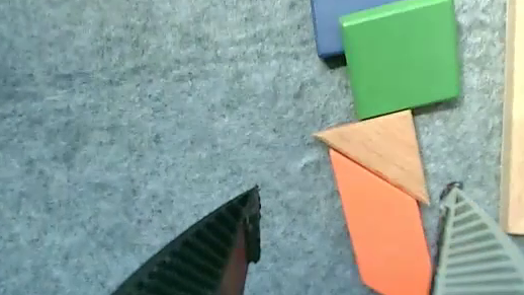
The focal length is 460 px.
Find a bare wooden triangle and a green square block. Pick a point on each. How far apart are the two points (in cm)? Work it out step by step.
Bare wooden triangle: pixel (382, 142), depth ≈ 15.7 cm
Green square block: pixel (401, 49), depth ≈ 14.7 cm
Gap in the image plane ≈ 3.0 cm
Depth gap = 15.7 - 14.7 = 1.0 cm
Distance = √(gap in the image plane² + depth gap²) = √(3.0² + 1.0²) = 3.2 cm
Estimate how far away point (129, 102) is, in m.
0.174
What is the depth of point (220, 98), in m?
0.170
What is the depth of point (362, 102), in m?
0.155
